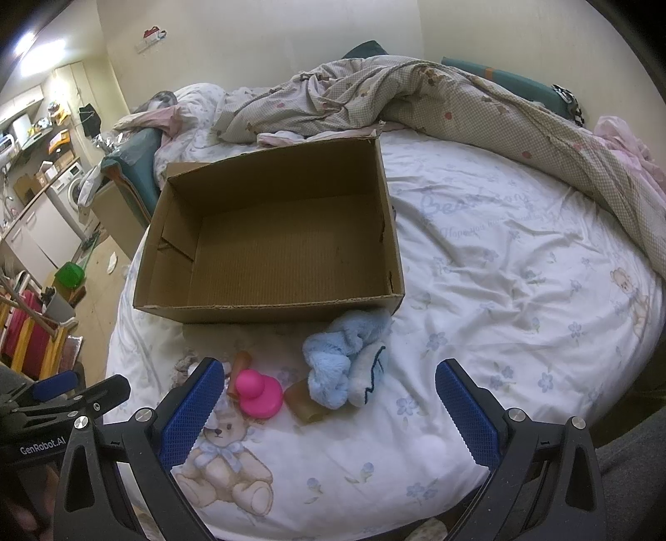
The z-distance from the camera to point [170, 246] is 29 cm.
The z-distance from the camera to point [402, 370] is 24 cm.
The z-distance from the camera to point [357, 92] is 59 cm.
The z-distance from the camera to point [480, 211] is 34 cm.
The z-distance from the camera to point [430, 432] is 19 cm.
